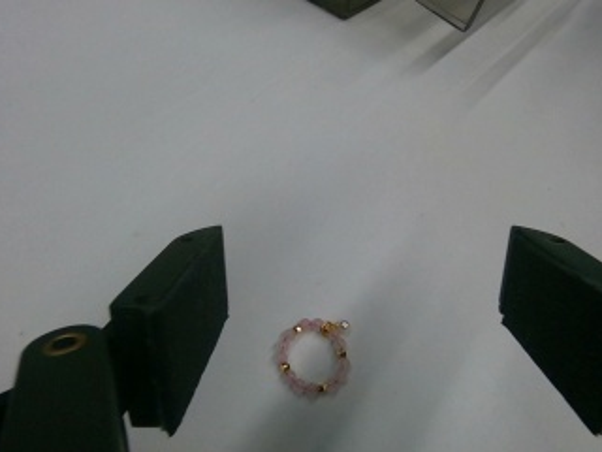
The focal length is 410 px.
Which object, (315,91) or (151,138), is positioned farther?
(315,91)

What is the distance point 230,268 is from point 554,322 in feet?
0.400

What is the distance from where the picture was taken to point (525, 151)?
215 mm

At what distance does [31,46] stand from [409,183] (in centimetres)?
22.4

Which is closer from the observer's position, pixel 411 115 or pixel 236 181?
pixel 236 181

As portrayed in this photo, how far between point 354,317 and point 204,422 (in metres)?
0.065

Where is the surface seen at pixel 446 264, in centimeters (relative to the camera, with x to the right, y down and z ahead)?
(6.4, 1.7, 17.6)

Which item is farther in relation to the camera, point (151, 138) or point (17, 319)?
point (151, 138)

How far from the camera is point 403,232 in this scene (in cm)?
18.4

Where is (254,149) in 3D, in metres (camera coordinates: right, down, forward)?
(-0.023, -0.038, 0.206)

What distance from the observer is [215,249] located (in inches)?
3.76

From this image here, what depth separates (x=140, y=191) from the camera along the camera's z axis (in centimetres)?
19.0

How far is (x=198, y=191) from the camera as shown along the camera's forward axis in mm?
191

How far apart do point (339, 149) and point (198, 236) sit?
128mm

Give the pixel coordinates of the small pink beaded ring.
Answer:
(315, 356)

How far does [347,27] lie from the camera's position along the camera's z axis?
0.879ft

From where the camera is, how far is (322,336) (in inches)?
6.17

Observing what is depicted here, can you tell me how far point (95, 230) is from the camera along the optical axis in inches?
6.99
